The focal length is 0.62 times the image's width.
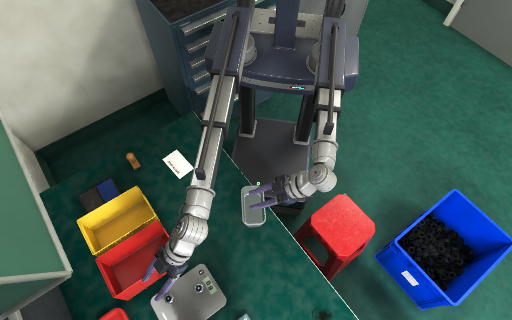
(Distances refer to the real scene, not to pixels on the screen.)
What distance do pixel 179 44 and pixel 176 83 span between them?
1.390 ft

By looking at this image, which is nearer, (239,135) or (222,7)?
(222,7)

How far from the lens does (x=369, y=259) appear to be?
1.944 meters

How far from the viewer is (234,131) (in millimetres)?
2384

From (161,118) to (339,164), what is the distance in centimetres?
135.6

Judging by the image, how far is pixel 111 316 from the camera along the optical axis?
1.080 metres

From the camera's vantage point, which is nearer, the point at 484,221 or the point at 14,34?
the point at 14,34

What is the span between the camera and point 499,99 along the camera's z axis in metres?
2.574

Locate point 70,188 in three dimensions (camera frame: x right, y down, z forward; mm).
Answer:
(-766, 118, 1329)

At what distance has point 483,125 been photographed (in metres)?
2.446

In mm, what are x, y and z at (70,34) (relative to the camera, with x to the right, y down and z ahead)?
(-997, -675, 1731)

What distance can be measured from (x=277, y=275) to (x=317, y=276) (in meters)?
0.146

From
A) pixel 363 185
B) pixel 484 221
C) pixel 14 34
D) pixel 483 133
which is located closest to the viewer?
pixel 14 34

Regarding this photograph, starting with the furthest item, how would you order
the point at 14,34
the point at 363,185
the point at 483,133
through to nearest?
1. the point at 483,133
2. the point at 363,185
3. the point at 14,34

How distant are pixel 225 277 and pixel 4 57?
155.4cm

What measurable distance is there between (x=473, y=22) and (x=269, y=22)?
2443 millimetres

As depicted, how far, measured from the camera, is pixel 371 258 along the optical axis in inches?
76.65

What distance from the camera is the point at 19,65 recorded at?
1688 millimetres

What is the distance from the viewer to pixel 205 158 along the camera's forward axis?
0.821 metres

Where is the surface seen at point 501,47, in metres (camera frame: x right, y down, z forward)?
(2.079, -0.953, 2.728)

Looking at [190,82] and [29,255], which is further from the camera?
[190,82]

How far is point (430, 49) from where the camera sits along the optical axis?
9.326 feet

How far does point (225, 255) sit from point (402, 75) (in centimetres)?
225.8
